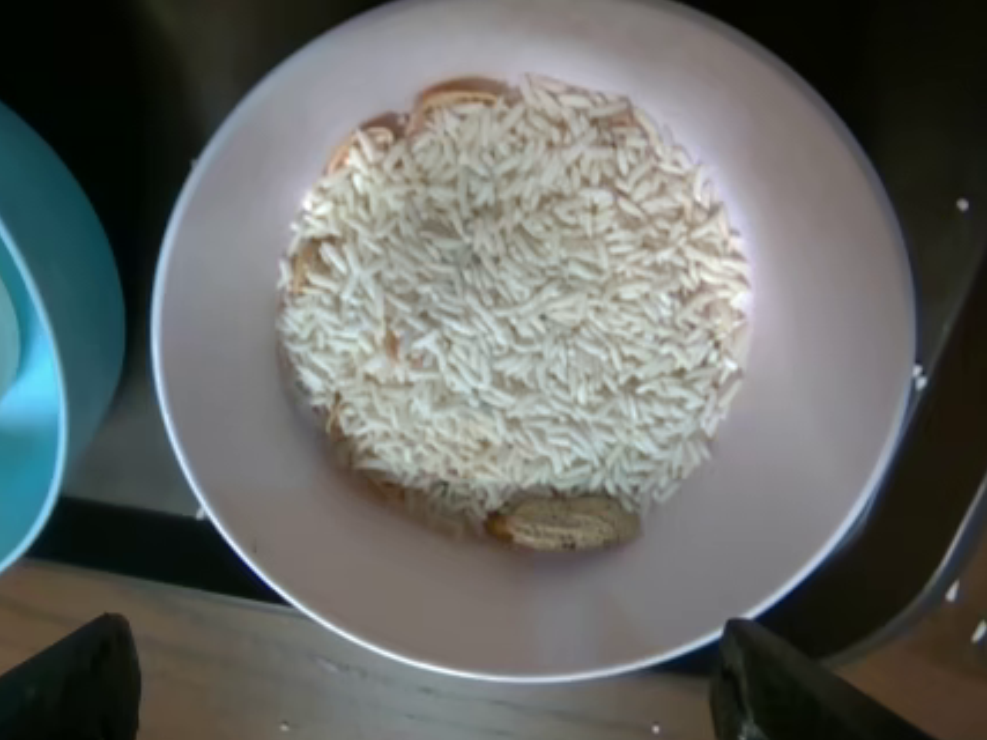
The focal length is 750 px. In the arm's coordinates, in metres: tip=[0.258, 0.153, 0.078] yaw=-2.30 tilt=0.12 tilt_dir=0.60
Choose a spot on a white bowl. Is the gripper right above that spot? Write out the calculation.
White bowl: at (472, 609)
Going straight down, the gripper lands at: (458, 442)
Gap right in the image ≈ 0.005 m
Gap up in the image ≈ -0.028 m
Image right, in the arm's axes = (cos(yaw), sin(yaw)) = (cos(-2.30), sin(-2.30)) = (-0.666, -0.746)
Image up, in the arm's axes = (-sin(yaw), cos(yaw)) = (0.746, -0.666)
Move = gap right · image right + gap up · image up = 0.005 · (-0.666, -0.746) + (-0.028) · (0.746, -0.666) = (-0.024, 0.015) m
New position = tip + move = (0.258, 0.153) + (-0.024, 0.015) = (0.234, 0.168) m
Length of the move = √((-0.024)² + 0.015²) = 0.028 m
Lined up (within 0.02 m)? 0.028 ≥ 0.02, so no
